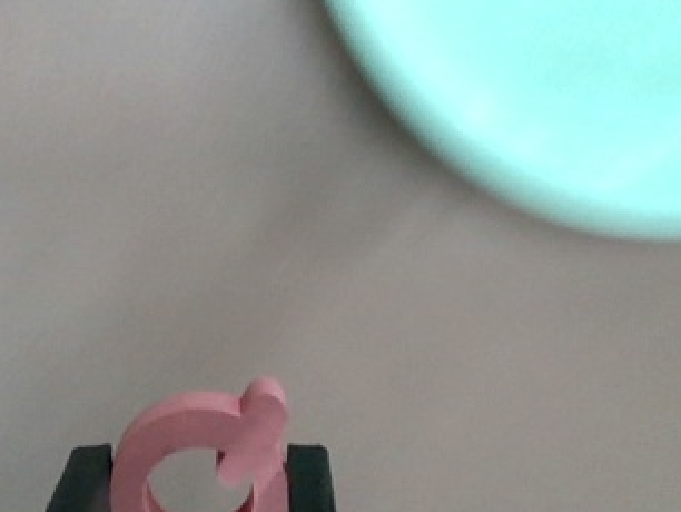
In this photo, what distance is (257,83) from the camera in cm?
22.3

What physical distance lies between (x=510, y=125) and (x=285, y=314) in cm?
7.9

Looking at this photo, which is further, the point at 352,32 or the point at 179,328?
the point at 179,328

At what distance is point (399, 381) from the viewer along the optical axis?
0.818ft

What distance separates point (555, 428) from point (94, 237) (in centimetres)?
14.2

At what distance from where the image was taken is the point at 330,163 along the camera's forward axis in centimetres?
23.2

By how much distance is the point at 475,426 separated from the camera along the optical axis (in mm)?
256

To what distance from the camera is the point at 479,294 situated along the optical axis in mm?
247

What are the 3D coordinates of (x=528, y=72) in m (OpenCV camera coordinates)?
(0.048, -0.048, 0.224)

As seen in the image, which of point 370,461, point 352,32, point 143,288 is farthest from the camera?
point 370,461

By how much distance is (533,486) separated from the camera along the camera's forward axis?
264 millimetres

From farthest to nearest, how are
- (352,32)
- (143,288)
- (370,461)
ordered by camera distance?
(370,461), (143,288), (352,32)

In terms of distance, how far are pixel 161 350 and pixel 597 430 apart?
128 mm

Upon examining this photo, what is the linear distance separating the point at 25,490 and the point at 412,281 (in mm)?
123

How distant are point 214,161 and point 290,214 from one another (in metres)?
0.025

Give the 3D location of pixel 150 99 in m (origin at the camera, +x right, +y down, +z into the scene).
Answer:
(-0.050, -0.041, 0.220)

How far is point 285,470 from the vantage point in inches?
5.96

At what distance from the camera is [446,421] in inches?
10.02

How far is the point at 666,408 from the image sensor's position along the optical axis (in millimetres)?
264

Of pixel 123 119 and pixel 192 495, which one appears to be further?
pixel 192 495

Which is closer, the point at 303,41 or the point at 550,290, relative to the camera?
the point at 303,41

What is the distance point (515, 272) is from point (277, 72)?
8.7 cm

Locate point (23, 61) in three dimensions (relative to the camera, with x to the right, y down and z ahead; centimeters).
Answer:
(-8.2, -5.0, 21.2)
